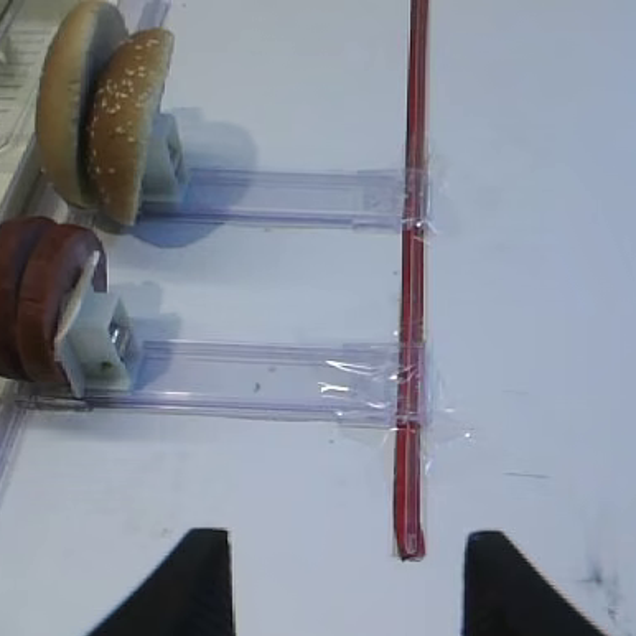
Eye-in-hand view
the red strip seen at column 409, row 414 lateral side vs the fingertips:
right
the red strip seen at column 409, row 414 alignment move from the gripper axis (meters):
0.027 to the right; 0.066 down
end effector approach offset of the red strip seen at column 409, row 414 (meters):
0.207
